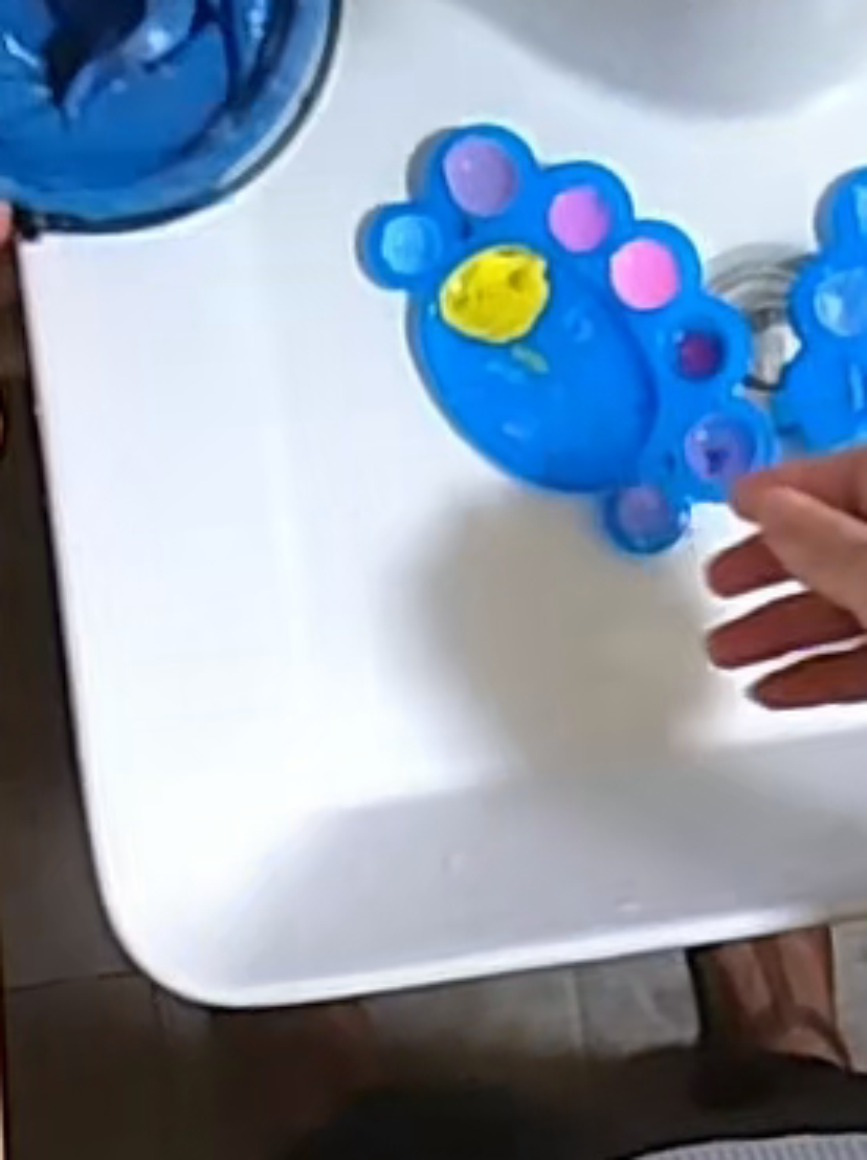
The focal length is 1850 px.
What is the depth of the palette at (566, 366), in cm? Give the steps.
Edges: (410, 160), (766, 463)
Physical span ≈ 16.2 cm
Span in pixels = √((766 − 410)² + (463 − 160)²) = 467 px
Distance from the camera = focal length × physical span / span in pixels = 1850 × 16.2 / 467 = 64.2 cm
